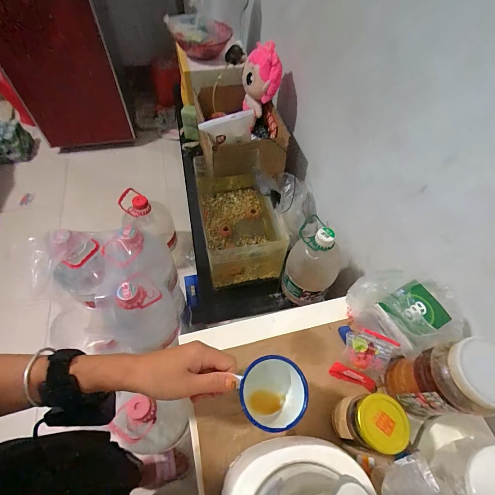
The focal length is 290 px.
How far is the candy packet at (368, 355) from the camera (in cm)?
41.5
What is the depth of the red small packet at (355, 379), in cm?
43.0
